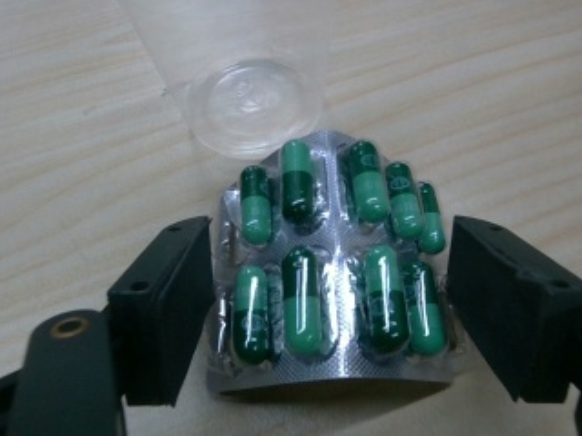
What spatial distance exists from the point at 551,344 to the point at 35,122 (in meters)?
0.170

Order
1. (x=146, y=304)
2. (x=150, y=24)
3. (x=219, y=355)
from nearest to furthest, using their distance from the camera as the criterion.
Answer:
(x=146, y=304), (x=219, y=355), (x=150, y=24)

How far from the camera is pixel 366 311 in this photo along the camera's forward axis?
0.265 ft

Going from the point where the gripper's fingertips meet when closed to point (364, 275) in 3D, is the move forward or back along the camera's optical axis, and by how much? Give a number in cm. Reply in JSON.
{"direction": "back", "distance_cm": 3.0}

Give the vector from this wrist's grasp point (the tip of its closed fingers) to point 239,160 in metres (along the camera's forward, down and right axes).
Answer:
(0.019, -0.027, -0.030)

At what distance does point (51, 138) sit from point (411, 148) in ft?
0.415

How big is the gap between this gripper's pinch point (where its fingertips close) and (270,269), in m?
0.030

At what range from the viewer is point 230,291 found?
0.091 metres

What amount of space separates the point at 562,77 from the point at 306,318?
0.441 feet

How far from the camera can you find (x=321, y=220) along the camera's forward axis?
0.103m

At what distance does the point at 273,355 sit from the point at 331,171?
50 millimetres

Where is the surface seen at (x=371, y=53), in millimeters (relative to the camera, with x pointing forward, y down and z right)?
(152, -64, 32)

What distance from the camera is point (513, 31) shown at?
0.503 feet

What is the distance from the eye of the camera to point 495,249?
75 millimetres

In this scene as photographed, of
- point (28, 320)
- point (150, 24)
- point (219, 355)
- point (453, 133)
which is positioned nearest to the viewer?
point (219, 355)

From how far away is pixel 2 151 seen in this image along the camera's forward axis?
0.463 ft

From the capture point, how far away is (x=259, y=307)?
0.085 meters

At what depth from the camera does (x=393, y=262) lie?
0.082m

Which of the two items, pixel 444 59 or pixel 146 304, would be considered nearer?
pixel 146 304

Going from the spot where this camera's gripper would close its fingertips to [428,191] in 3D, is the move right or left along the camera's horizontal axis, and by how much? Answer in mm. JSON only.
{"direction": "right", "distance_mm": 22}

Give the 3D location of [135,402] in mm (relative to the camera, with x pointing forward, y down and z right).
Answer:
(70, 33, -27)

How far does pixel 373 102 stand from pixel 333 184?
1.97 inches

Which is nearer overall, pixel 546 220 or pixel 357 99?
pixel 546 220

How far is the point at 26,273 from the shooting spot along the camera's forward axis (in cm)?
11.8

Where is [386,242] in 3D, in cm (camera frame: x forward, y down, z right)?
(9.2, 0.6, 2.2)

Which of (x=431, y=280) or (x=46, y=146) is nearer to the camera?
(x=431, y=280)

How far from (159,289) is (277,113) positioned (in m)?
0.091
